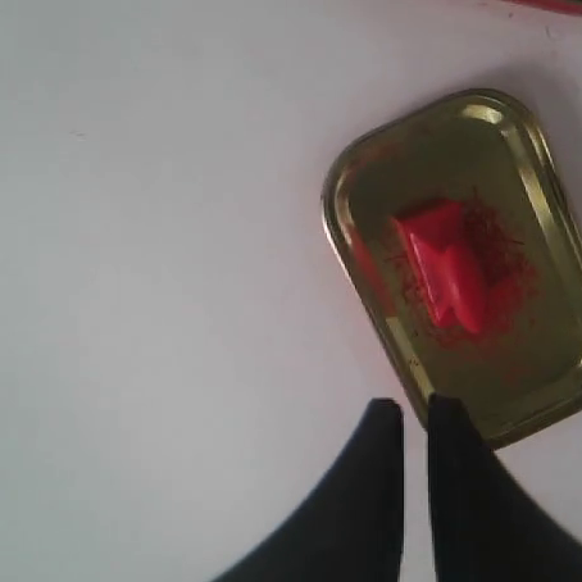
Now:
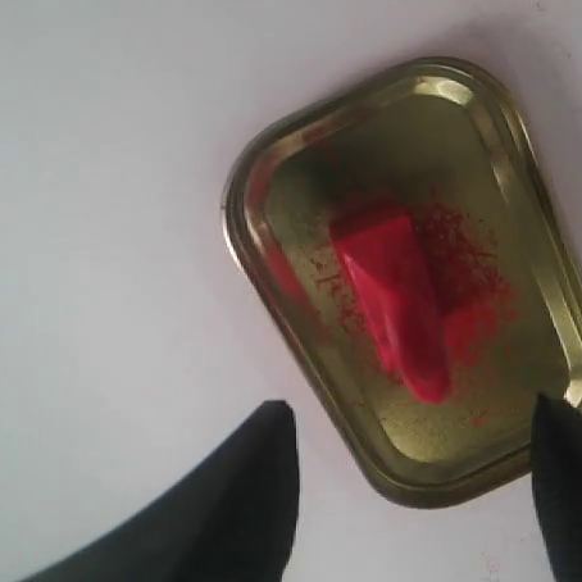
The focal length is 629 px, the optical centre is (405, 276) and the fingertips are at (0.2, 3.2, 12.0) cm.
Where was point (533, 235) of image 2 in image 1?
[553, 228]
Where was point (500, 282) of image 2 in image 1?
[526, 265]
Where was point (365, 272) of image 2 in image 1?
[426, 246]
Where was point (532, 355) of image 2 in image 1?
[552, 326]
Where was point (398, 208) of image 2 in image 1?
[448, 202]
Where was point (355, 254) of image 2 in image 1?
[418, 233]
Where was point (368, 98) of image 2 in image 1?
[427, 119]
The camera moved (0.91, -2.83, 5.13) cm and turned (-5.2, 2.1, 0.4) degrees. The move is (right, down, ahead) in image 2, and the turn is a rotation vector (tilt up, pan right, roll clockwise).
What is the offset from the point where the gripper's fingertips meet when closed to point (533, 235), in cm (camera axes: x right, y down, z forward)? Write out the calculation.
Match in image 1: (553, 228)
Lens distortion: small
Corrected for the turn = (553, 228) rotated by (5.2, -2.1, -0.4) degrees = (530, 170)
Parallax in y = 170 - 235 = -65 px
Pixels from centre = 170 - 276 = -106 px
Depth = (focal length * move down - pixels from centre * move ahead) / parallax = (629 * (-2.83) - (-106) * 5.13) / (-65) = (-1780.07 - (-543.78)) / (-65) = -1236.29 / (-65) = 19.0 cm
Right of the camera = (x - centre x) * depth / focal length = (533 - 405) * 19.0 / 629 = 3.9 cm
Down from the camera = (y - centre y) * depth / focal length = (235 - 276) * 19.0 / 629 = -1.2 cm
Offset = (right, down, depth) - fingertips = (3.9, -1.2, 19.0) - (0.2, 3.2, 12.0) = (3.7, -4.4, 7.0) cm
Would closing now pinch that exact spot? no
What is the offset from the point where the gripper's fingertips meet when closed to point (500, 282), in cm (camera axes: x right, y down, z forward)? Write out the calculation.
Match in image 1: (526, 265)
Lens distortion: small
Corrected for the turn = (526, 265) rotated by (5.2, -2.1, -0.4) degrees = (503, 207)
Parallax in y = 207 - 282 = -75 px
Pixels from centre = 207 - 276 = -69 px
Depth = (focal length * move down - pixels from centre * move ahead) / parallax = (629 * (-2.83) - (-69) * 5.13) / (-75) = (-1780.07 - (-353.97)) / (-75) = -1426.1 / (-75) = 19.0 cm
Right of the camera = (x - centre x) * depth / focal length = (500 - 405) * 19.0 / 629 = 2.9 cm
Down from the camera = (y - centre y) * depth / focal length = (282 - 276) * 19.0 / 629 = 0.2 cm
Offset = (right, down, depth) - fingertips = (2.9, 0.2, 19.0) - (0.2, 3.2, 12.0) = (2.7, -3.0, 7.0) cm
Would closing now pinch that exact spot? no
